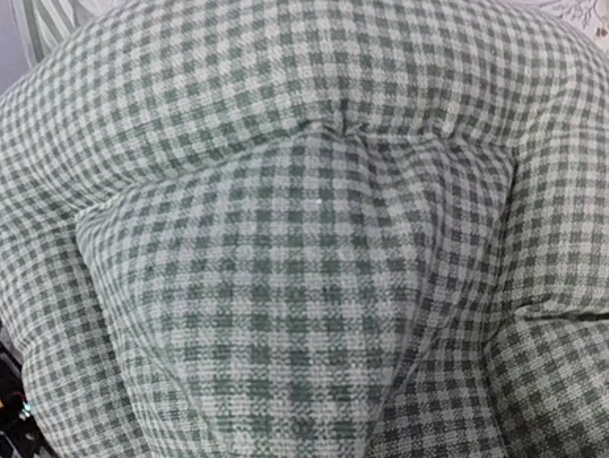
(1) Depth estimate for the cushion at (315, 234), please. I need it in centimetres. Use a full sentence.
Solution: Measured from the camera, the cushion at (315, 234) is 10.2 cm away.
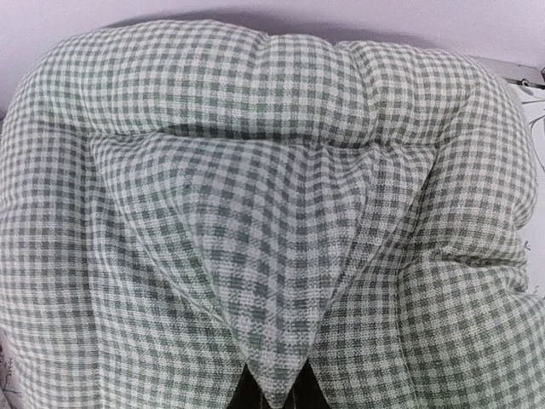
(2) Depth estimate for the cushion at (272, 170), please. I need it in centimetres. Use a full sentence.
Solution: Measured from the camera, the cushion at (272, 170) is 11.4 cm away.
